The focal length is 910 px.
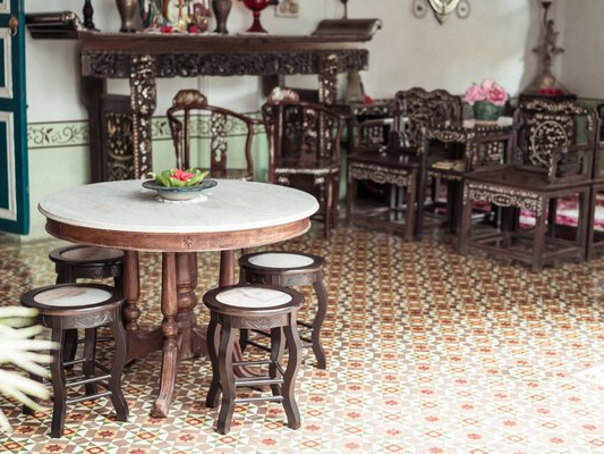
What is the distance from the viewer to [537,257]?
6495 millimetres

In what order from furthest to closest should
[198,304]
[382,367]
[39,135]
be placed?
[39,135] → [198,304] → [382,367]

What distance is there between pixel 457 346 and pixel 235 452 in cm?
173

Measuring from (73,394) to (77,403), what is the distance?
0.51ft

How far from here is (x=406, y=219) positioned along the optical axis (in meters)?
7.48

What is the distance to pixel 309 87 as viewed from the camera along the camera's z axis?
8.87 m

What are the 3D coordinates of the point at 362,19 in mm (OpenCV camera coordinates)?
(537, -1849, 8164)

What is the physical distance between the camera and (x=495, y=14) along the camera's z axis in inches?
409

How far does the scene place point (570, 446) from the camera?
12.3 feet

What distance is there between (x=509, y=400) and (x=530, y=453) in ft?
1.84

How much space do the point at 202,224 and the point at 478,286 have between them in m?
2.92

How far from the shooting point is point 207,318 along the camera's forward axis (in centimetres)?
533

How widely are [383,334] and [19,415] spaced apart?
6.74 ft

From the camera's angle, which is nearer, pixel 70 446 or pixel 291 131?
pixel 70 446

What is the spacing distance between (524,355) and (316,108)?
3.33 m

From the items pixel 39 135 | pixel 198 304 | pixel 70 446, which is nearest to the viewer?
pixel 70 446

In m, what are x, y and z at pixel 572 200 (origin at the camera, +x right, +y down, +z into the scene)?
(2.77, -0.27, 9.38)

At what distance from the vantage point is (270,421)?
3.93m

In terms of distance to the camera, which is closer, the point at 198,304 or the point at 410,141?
the point at 198,304

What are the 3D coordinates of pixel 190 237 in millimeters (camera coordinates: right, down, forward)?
(-456, 44, 3740)

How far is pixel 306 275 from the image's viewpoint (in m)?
4.36

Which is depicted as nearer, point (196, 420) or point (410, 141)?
point (196, 420)

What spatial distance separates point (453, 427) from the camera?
3899 millimetres
